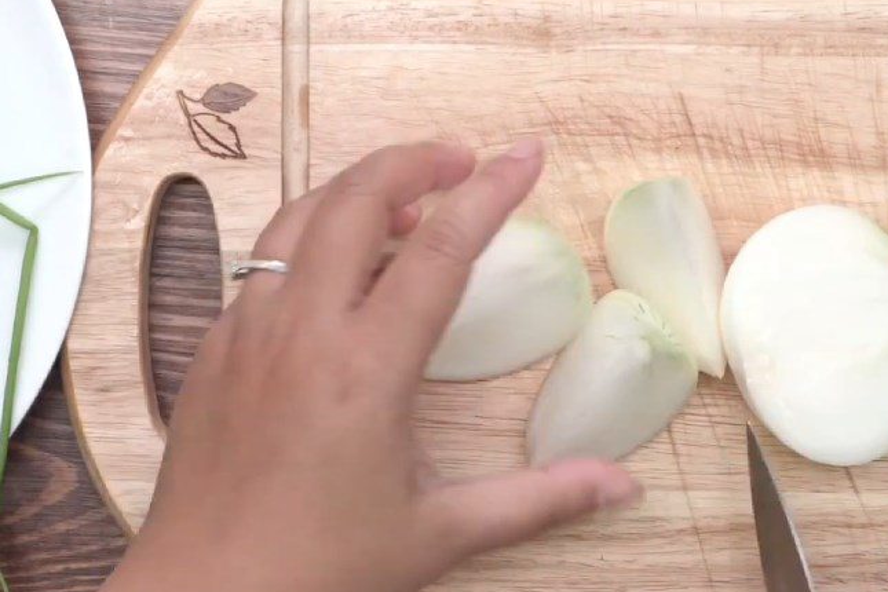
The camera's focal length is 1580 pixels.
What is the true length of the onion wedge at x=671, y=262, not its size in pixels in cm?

6.7 centimetres

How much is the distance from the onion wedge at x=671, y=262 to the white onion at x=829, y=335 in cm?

5.5 centimetres

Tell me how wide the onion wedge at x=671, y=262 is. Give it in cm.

3.5 centimetres

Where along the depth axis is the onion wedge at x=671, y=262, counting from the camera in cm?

50.5 centimetres

